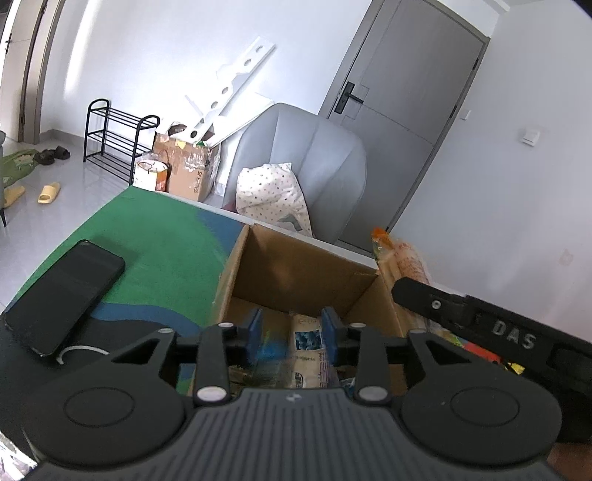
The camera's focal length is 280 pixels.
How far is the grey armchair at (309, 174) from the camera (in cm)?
95.8
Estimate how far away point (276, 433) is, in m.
0.046
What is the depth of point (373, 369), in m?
0.071
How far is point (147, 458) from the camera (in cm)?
3.5
